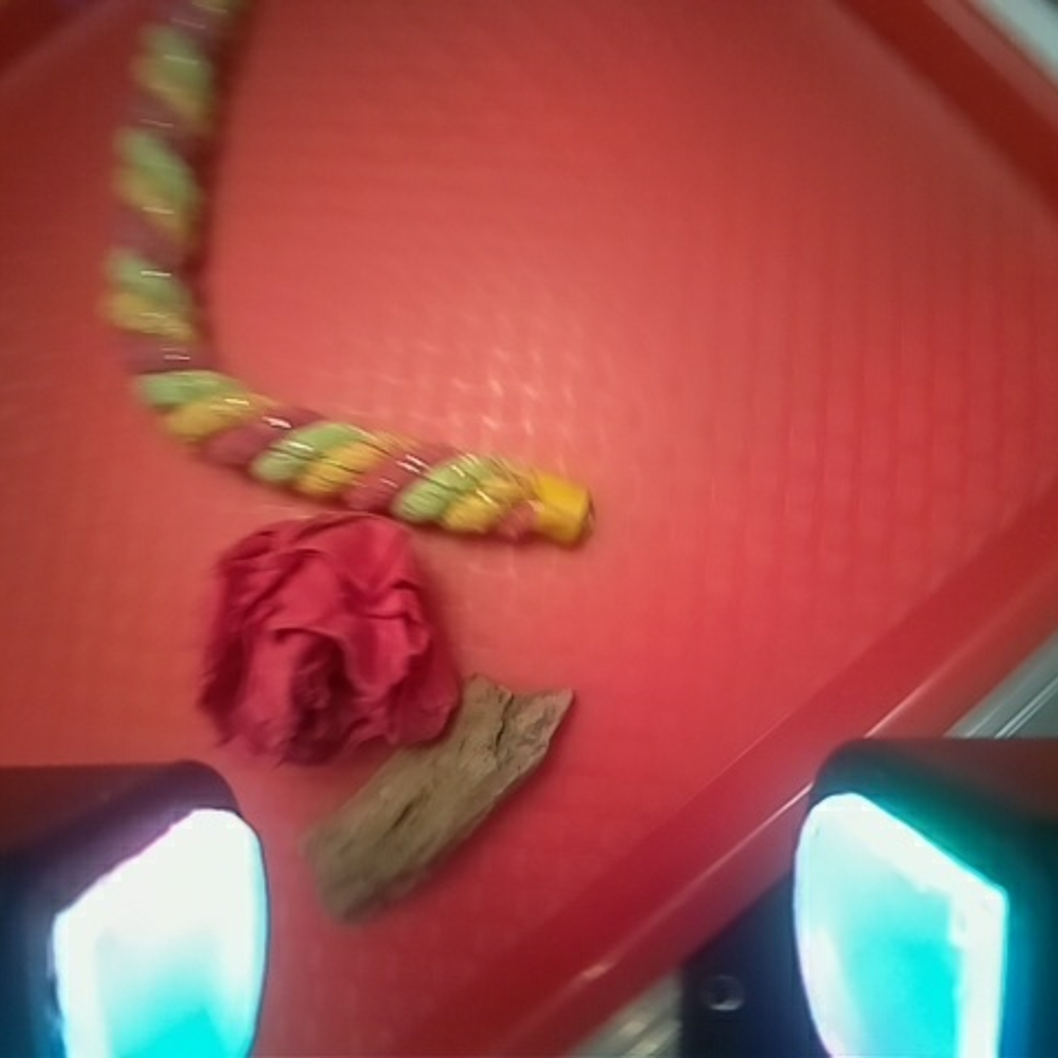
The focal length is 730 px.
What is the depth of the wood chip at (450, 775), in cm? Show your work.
Real size ≈ 5.9 cm
Edge pixels: (322, 899), (533, 695)
Apparent size = √((533 − 322)² + (899 − 695)²) = 293 px
Depth = focal length × real size ÷ apparent size = 730 × 5.9 ÷ 293 = 14.7 cm
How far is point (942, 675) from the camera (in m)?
0.140
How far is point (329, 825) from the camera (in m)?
0.147
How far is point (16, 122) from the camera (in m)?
0.184
